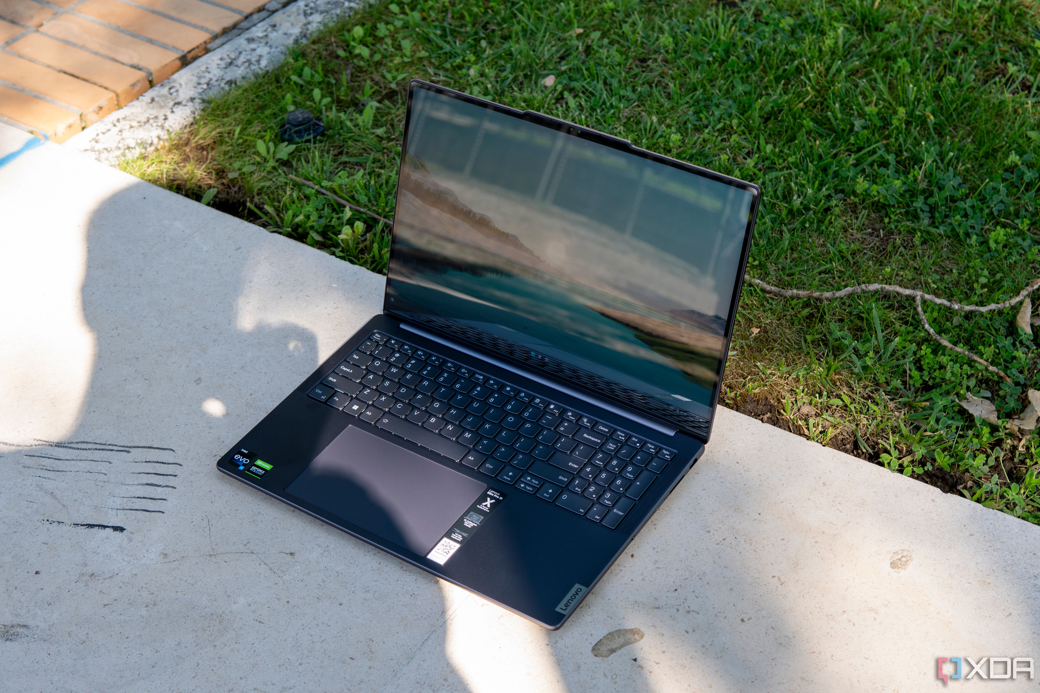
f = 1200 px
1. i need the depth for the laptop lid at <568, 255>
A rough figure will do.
109 cm
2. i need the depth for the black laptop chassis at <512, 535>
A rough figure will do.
105 cm
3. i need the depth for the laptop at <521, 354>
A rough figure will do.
115 cm
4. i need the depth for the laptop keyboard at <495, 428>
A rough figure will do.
112 cm
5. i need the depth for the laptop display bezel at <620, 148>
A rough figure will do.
104 cm
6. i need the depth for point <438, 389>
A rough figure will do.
115 cm
